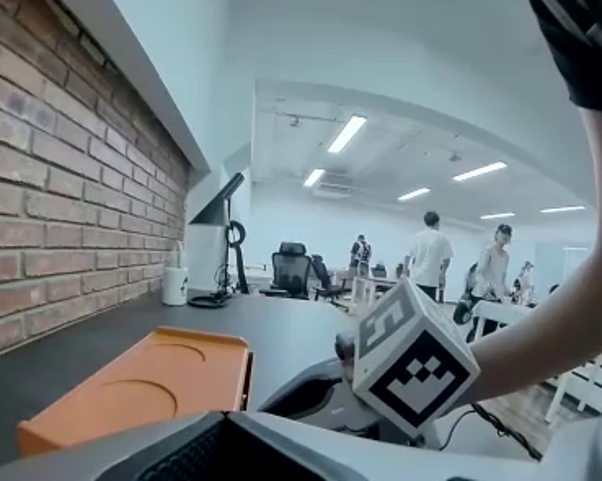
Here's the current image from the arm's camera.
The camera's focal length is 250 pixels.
How far are the spot at pixel 72,392 and the spot at pixel 72,90 from each other, in millimeters? Just the number.
637
Determine whether the spot at pixel 30,426 is positioned farther from the camera than the spot at pixel 314,87.
No.
Where along the depth axis is the spot at pixel 296,305, counting from the camera, in millimeters? Just the number.
1035
From this vantage point, how far off is the spot at pixel 72,90, in millimeters? Just the number.
385
What is the distance between the spot at pixel 296,305 and the spot at pixel 18,240, measured point to point, in millimeters? Just the number.
954
